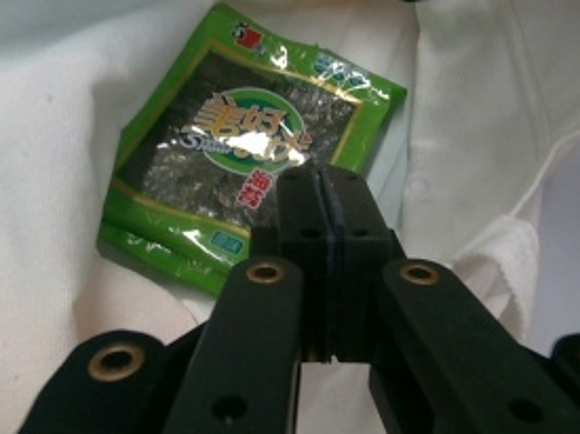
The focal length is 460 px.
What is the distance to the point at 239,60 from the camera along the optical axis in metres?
0.228

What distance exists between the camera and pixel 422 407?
0.223 ft

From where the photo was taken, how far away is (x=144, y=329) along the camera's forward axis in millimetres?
139

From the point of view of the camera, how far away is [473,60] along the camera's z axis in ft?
0.708

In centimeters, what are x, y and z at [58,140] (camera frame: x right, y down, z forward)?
(-7.2, -2.4, 14.0)

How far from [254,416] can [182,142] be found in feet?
0.552

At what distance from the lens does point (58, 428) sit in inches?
1.97

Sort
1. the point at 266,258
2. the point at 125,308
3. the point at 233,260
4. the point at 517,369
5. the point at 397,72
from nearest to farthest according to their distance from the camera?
the point at 517,369 → the point at 266,258 → the point at 125,308 → the point at 233,260 → the point at 397,72

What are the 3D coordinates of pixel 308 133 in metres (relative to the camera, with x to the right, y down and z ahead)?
(0.009, -0.039, 0.214)

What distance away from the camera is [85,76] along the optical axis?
15.3 centimetres

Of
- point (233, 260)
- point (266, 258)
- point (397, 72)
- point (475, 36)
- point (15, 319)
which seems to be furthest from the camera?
point (397, 72)

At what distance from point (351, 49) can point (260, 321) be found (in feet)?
0.761

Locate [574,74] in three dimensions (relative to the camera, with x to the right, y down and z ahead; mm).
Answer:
(111, -55, 178)

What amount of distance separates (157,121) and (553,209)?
0.206 metres

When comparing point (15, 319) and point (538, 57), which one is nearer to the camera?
point (15, 319)

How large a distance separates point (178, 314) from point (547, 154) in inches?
5.93

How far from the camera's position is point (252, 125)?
21.4cm

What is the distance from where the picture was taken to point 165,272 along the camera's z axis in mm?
182

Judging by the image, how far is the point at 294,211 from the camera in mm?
95

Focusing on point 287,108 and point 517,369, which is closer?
point 517,369

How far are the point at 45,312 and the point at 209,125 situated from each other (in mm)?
116

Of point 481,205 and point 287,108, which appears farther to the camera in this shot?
point 287,108

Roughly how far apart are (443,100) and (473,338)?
0.589 feet
